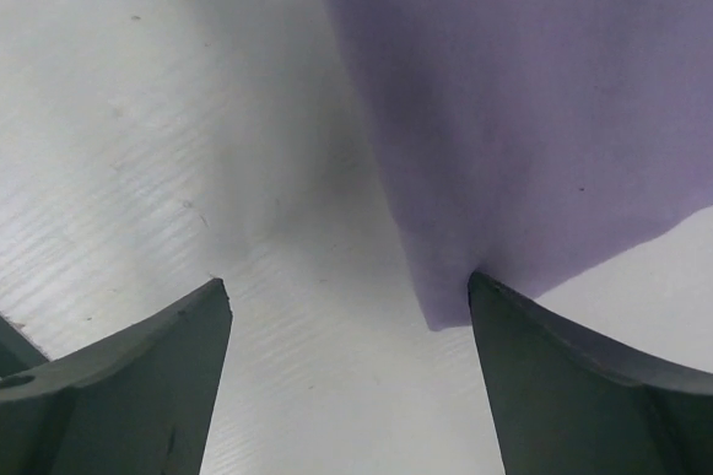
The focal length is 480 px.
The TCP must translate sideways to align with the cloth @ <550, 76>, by 6.2 cm right.
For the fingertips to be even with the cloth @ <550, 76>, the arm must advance 4.8 cm.
